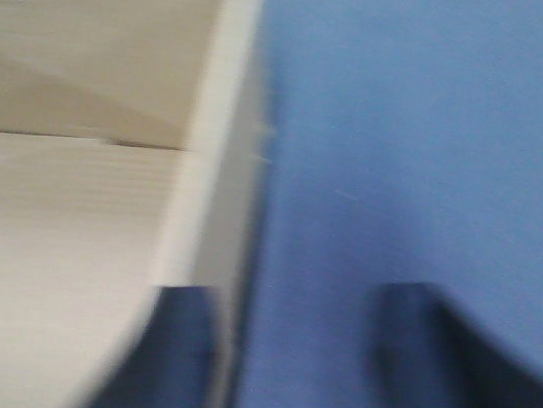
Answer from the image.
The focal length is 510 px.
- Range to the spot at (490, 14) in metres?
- approximately 0.493 m
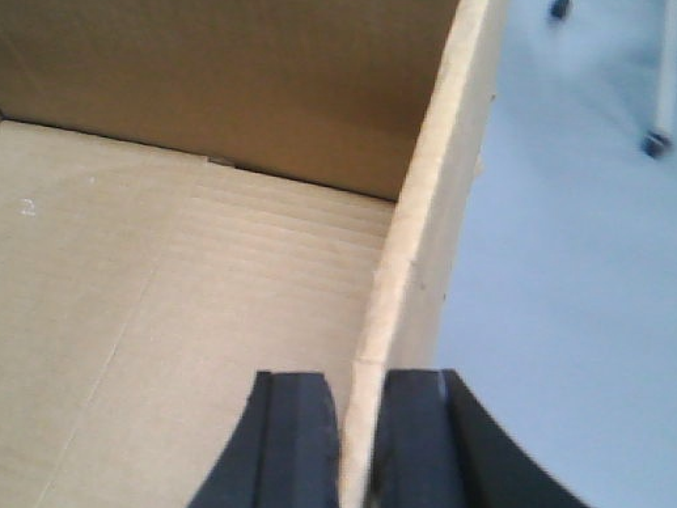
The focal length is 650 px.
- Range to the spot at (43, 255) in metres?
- approximately 0.352 m
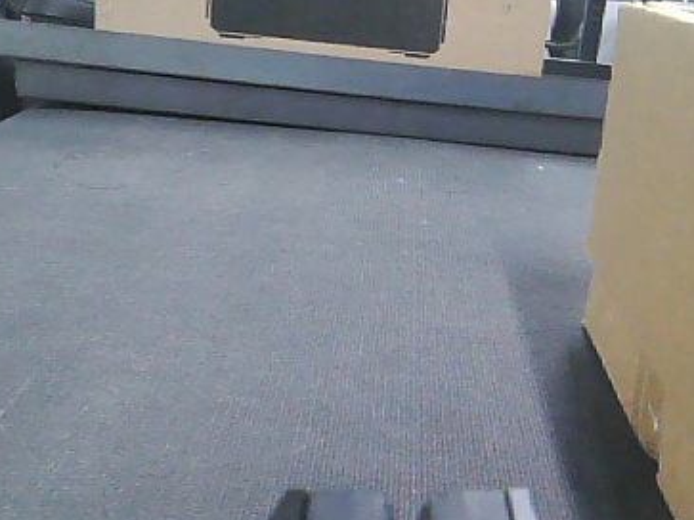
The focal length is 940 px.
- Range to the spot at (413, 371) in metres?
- approximately 0.477 m
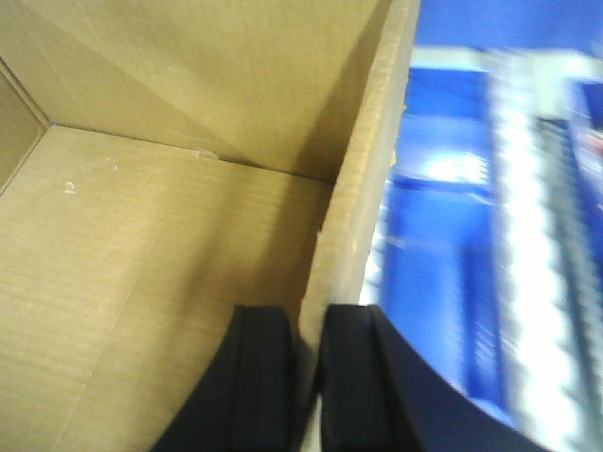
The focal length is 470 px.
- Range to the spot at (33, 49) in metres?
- approximately 0.321 m
